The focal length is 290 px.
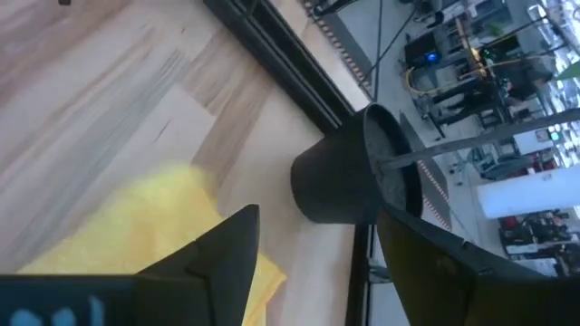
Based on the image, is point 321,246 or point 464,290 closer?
point 464,290

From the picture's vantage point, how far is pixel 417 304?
7.9 cm

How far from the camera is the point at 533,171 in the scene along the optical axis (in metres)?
4.062

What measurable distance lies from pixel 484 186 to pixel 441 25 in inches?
95.60

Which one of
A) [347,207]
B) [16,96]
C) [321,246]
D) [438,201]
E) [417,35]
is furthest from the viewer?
[417,35]

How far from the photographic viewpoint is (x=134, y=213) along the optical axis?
18.4 cm

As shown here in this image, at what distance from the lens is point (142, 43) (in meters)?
0.224

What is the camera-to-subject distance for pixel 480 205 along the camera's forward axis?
14.678 ft

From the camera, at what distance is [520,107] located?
11.481 ft

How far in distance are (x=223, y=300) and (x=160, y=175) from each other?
15.8 cm

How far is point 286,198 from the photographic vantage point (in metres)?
0.296

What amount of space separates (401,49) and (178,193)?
4.543m

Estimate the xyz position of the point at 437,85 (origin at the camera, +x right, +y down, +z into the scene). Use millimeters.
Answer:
(1991, -1092, 3990)

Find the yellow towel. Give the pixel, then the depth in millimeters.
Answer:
(127,230), 178 millimeters

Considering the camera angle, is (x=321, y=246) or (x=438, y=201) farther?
(x=438, y=201)

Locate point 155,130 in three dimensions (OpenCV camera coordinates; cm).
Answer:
(-9.8, -2.5, 21.1)

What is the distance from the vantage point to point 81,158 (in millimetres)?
170

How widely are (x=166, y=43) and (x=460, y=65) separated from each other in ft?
14.527
